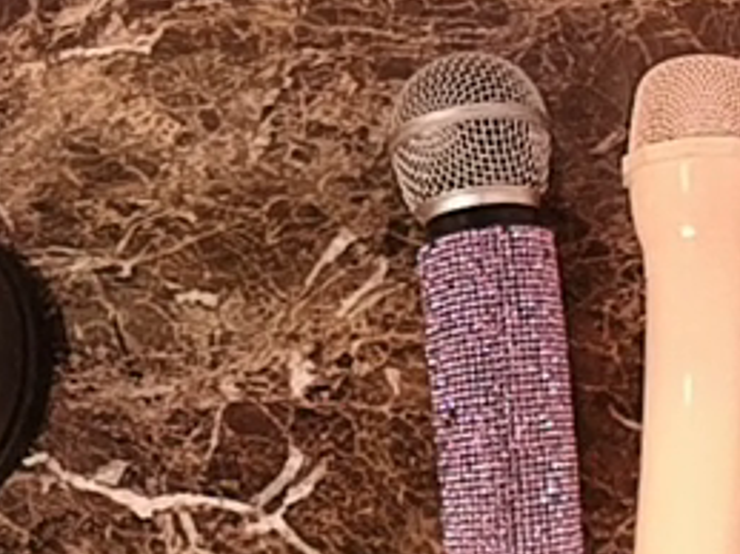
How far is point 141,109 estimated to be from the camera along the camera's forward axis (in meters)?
0.360

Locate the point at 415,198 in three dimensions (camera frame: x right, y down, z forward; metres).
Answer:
(0.013, -0.023, 0.289)

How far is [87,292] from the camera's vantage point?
0.346m

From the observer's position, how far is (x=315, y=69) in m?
0.346

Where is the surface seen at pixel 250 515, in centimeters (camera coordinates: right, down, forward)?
(-3.8, 7.8, 31.3)

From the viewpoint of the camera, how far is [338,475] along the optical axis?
31.0cm

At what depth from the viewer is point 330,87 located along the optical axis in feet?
1.126

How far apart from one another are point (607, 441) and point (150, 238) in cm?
17.3

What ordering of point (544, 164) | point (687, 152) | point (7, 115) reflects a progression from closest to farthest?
point (687, 152)
point (544, 164)
point (7, 115)

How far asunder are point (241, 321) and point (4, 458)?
0.323 ft

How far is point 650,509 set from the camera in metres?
0.261

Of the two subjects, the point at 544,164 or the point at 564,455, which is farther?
the point at 544,164

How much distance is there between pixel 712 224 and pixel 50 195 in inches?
9.45

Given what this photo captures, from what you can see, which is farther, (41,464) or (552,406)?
(41,464)

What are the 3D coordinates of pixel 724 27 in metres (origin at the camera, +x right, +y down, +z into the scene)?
(0.123, -0.081, 0.314)

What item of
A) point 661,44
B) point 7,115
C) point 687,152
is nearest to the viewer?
point 687,152

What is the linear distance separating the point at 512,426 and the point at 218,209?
0.139m

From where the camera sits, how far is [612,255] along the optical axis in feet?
1.006

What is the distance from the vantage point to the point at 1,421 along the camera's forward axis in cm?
32.5

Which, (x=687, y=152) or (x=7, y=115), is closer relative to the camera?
(x=687, y=152)

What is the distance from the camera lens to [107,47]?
371 millimetres

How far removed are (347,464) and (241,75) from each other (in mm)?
146

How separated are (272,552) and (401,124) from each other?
5.56 inches
